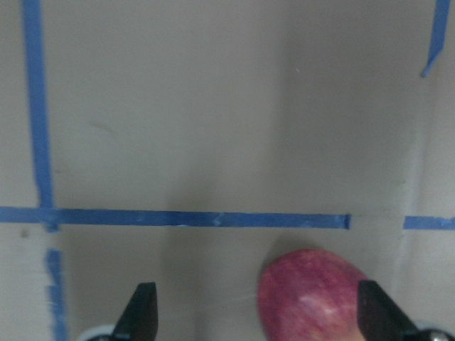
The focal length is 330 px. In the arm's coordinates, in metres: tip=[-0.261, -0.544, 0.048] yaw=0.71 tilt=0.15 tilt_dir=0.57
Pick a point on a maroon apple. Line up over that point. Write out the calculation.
Maroon apple: at (307, 290)
Where the gripper would land: (235, 246)
Offset right in the picture ≈ 0.033 m
Offset up in the picture ≈ -0.012 m
Picture right, in the arm's axes = (cos(yaw), sin(yaw)) = (cos(0.71), sin(0.71)) = (0.758, 0.652)
Picture up, in the arm's axes = (-sin(yaw), cos(yaw)) = (-0.652, 0.758)
Move = offset right × picture right + offset up × picture up = 0.033 × (0.758, 0.652) + (-0.012) × (-0.652, 0.758) = (0.033, 0.012) m
New position = tip + move = (-0.261, -0.544) + (0.033, 0.012) = (-0.228, -0.532) m
Length of the move = √(0.033² + 0.012²) = 0.035 m
Lined up to begin with (within 0.02 m)? 0.035 ≥ 0.02, so no
